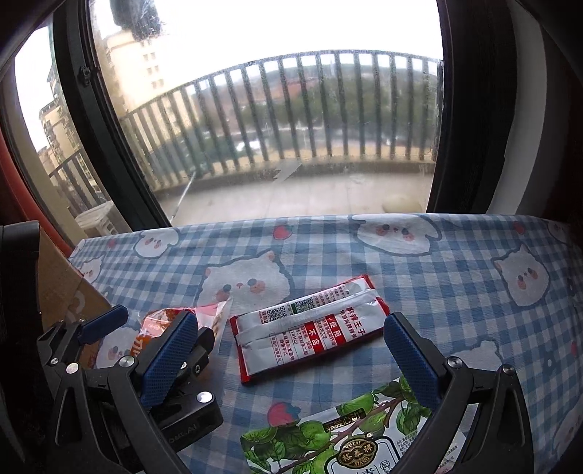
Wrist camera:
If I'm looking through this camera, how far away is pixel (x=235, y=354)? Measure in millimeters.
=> Approximately 172 millimeters.
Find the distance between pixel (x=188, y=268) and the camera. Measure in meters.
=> The depth is 0.250 meters.
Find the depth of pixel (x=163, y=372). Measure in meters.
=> Its depth is about 0.070 meters.
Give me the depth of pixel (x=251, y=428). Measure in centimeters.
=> I'd say 12.6 centimeters.
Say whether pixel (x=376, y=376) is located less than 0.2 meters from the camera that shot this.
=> Yes.
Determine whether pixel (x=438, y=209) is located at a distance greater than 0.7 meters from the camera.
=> No.
